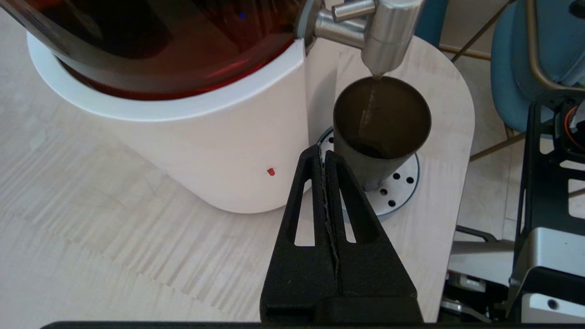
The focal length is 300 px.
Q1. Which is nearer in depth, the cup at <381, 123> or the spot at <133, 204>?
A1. The cup at <381, 123>

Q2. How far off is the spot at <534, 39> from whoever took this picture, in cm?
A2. Around 66.4 centimetres

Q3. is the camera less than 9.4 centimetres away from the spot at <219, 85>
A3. No

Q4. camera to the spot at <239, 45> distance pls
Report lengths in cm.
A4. Around 15.2 centimetres

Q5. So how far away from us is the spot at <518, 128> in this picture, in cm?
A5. Around 79.9 centimetres

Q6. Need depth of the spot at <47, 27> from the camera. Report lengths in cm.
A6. Around 13.3 centimetres

